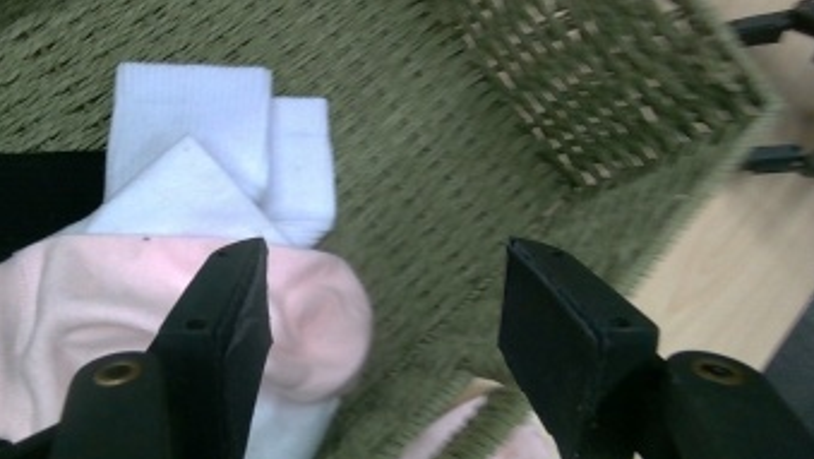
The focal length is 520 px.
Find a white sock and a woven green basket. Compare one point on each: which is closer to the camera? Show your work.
White sock: pixel (298, 203), depth ≈ 25.0 cm
Woven green basket: pixel (551, 114), depth ≈ 27.8 cm
Compare the depths: 25.0 < 27.8
Closer: white sock
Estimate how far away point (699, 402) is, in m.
0.061
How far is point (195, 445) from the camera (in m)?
0.075
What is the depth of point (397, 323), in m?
0.261
